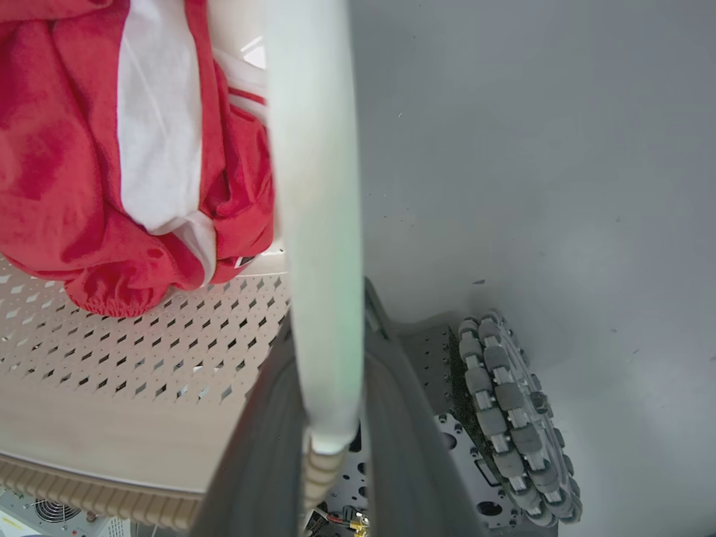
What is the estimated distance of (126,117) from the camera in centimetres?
16.0

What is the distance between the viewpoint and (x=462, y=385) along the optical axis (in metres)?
0.392

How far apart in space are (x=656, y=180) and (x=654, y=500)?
0.521m

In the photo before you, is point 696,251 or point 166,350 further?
point 696,251

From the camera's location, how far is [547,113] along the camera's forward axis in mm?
370

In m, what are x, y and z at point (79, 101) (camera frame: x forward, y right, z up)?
(0.157, -0.129, 0.078)

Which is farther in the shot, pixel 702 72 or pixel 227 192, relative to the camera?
pixel 702 72

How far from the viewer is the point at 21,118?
0.495 ft

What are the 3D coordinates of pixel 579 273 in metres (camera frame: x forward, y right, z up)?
(0.442, 0.254, -0.005)

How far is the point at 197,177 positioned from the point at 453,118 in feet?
0.964

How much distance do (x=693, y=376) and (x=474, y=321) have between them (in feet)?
1.024

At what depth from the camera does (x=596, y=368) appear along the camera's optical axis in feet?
1.651

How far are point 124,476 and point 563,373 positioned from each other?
1.753 ft

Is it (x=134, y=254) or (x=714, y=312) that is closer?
(x=134, y=254)

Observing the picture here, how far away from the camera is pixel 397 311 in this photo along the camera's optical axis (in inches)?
19.83

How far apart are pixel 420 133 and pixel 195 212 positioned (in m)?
0.282

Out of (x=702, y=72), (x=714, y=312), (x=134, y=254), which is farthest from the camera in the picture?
(x=714, y=312)

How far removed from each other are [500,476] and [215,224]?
34.6 centimetres

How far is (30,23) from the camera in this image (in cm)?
14.3

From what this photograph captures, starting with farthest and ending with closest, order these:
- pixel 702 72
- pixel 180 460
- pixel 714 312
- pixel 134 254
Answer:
pixel 714 312, pixel 702 72, pixel 134 254, pixel 180 460

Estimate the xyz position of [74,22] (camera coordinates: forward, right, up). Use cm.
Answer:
(14.7, -12.5, 10.9)

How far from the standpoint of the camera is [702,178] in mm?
373

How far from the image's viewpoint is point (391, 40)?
1.179ft
